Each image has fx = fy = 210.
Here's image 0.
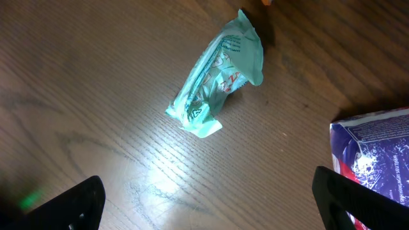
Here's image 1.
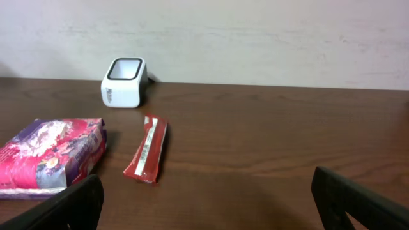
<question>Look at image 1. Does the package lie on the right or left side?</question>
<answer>Left</answer>
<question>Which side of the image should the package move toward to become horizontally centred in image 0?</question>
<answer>Left</answer>
